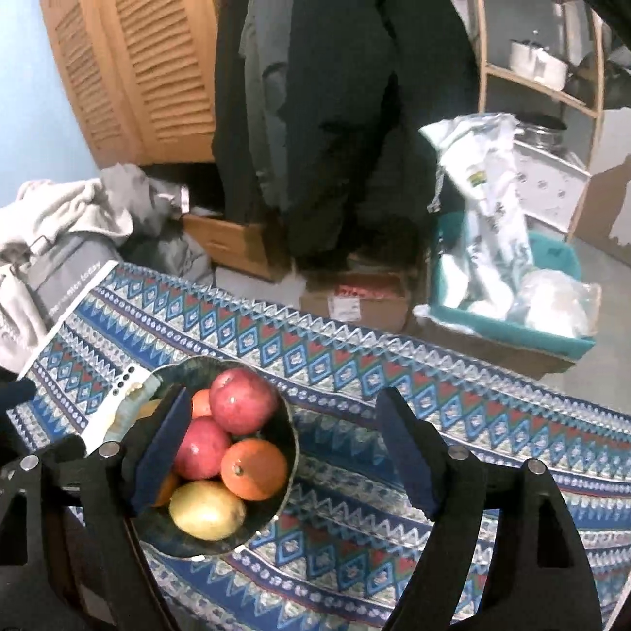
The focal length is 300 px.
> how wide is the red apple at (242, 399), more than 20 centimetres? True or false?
false
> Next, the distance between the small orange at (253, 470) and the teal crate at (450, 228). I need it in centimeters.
53.2 centimetres
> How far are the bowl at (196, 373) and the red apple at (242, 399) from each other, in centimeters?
13.1 centimetres
